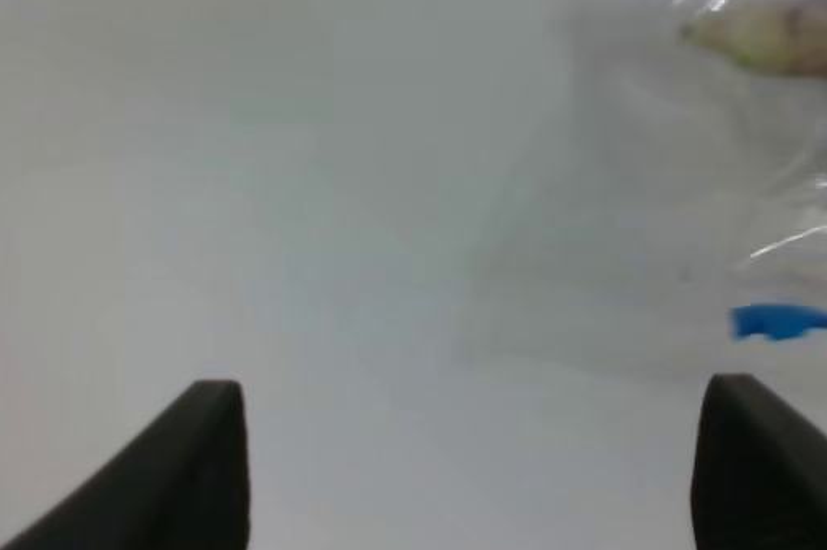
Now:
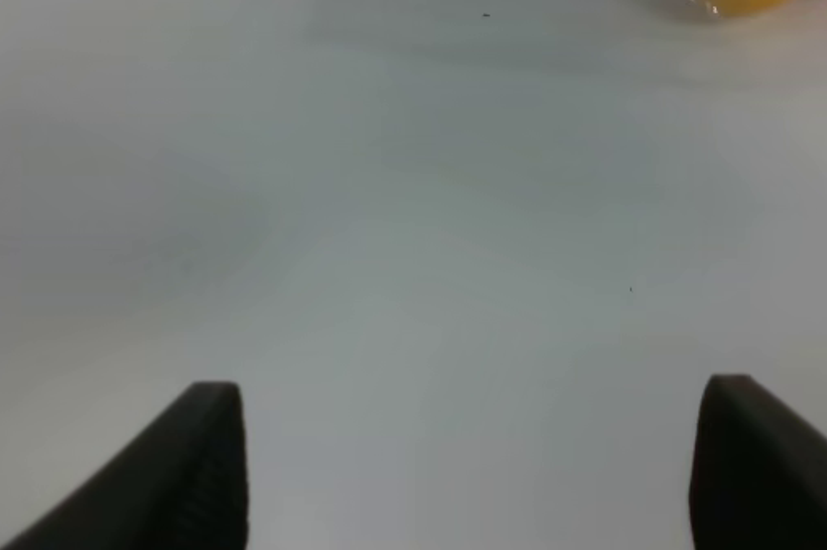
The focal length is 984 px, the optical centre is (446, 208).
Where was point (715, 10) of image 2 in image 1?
out of view
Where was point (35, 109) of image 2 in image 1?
hidden
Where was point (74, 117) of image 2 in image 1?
hidden
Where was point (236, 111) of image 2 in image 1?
[429, 495]
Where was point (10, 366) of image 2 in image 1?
out of view
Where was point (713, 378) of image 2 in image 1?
on the gripper
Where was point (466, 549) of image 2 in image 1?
out of view
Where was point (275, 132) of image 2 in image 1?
[484, 536]
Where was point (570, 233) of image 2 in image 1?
out of view
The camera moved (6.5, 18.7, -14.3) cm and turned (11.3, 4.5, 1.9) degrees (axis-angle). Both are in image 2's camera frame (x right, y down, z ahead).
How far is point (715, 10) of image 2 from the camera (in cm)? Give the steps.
In image 1: out of view, so can't triangulate
Depth ≈ 48.4 cm
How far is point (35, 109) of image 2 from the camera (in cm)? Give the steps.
In image 1: hidden, so can't triangulate
Depth ≈ 41.3 cm
